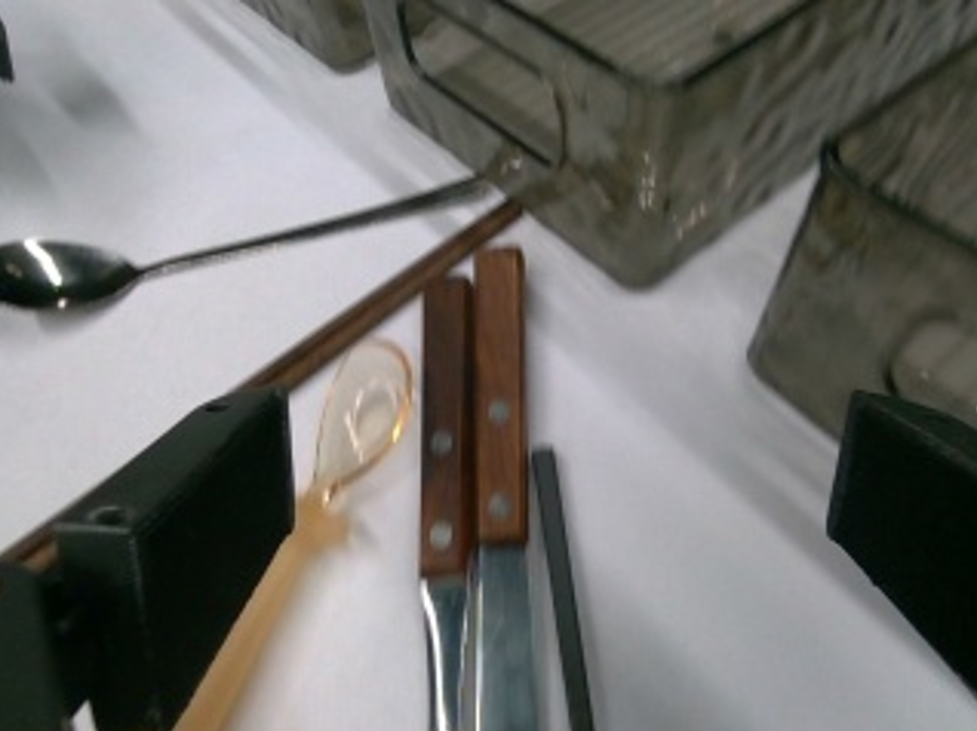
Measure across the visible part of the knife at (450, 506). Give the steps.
True span ≈ 1.3 cm
Edges: (423, 506), (472, 507)
Apparent span = √((472 − 423)² + (507 − 506)²) = 49 px
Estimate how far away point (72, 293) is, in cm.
23.4
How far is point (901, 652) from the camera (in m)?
0.152
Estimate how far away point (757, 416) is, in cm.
18.9
